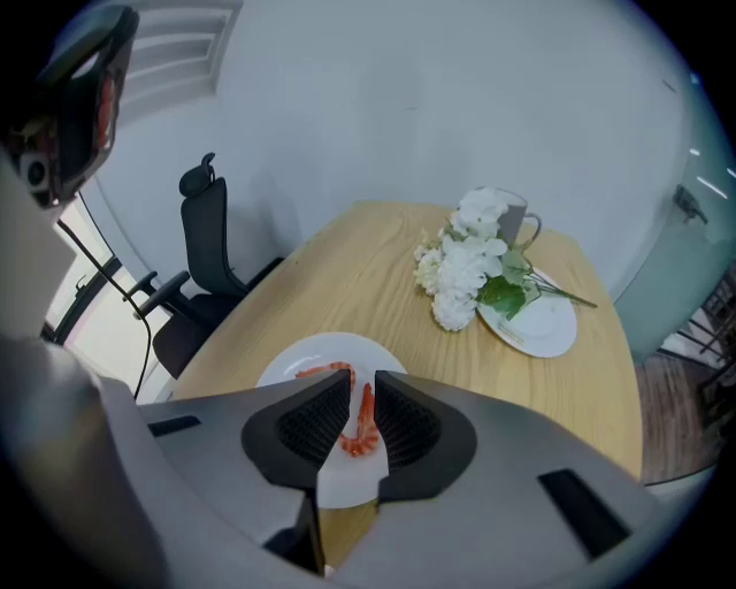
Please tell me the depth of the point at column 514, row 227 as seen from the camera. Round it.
About 20 cm.

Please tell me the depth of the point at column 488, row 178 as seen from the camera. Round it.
About 49 cm.

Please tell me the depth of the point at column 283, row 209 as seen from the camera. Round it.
About 112 cm.

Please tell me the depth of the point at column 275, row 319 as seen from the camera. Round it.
About 23 cm.

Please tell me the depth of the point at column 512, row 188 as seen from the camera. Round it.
About 47 cm.

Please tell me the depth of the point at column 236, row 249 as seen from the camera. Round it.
About 132 cm.

